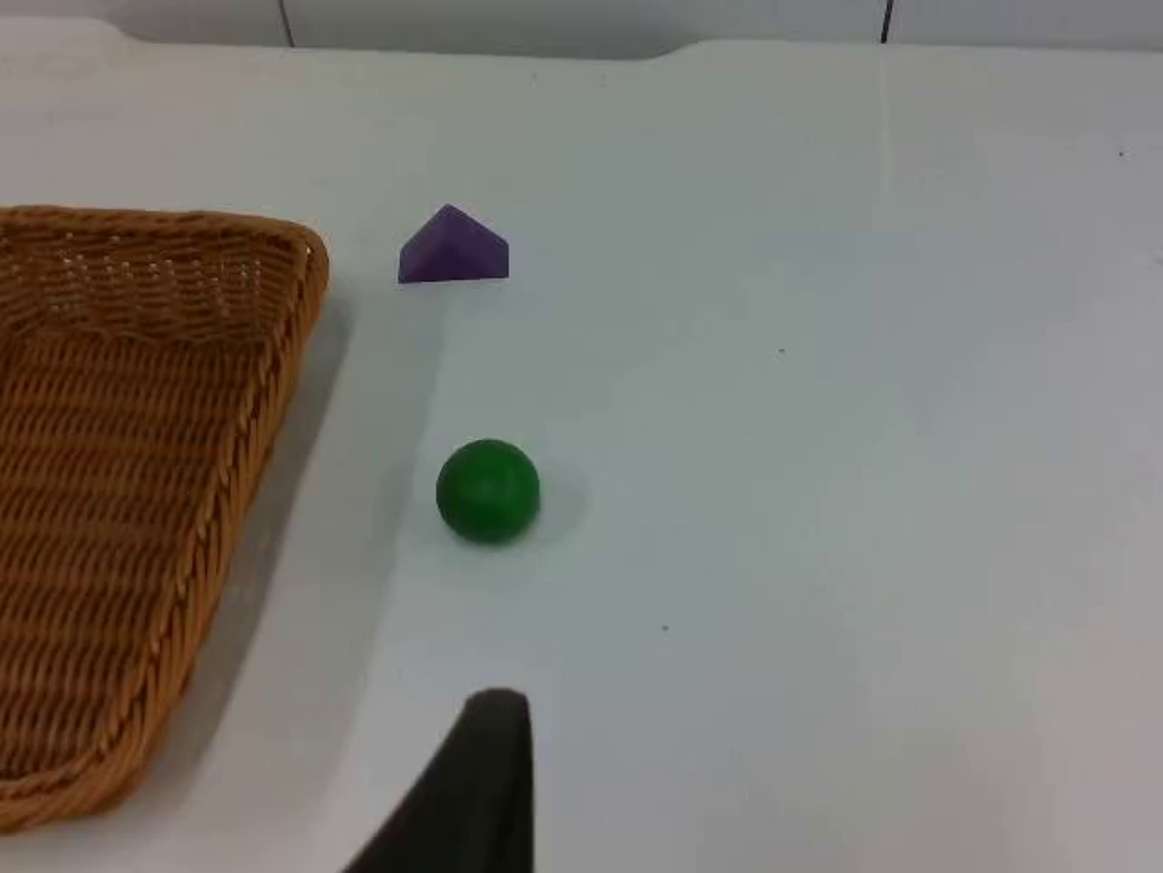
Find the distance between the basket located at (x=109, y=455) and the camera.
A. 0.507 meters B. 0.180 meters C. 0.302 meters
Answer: A. 0.507 meters
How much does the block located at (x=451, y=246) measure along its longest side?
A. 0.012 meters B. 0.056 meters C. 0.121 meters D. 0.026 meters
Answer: B. 0.056 meters
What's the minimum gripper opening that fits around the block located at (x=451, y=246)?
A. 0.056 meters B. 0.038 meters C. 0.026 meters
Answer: B. 0.038 meters
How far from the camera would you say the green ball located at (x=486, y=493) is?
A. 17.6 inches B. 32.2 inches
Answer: A. 17.6 inches
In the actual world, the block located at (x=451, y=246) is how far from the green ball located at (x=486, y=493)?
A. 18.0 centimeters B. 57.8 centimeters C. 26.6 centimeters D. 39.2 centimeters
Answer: A. 18.0 centimeters
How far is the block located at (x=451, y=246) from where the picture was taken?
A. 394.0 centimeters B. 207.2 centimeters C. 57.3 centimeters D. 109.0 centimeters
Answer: C. 57.3 centimeters
